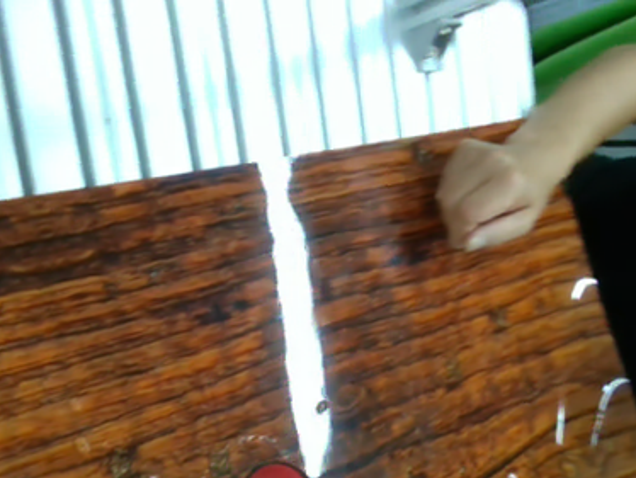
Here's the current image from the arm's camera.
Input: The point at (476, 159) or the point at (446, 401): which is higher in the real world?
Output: The point at (476, 159)
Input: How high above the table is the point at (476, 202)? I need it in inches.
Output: About 1.9 inches
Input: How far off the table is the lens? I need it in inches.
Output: About 18.7 inches
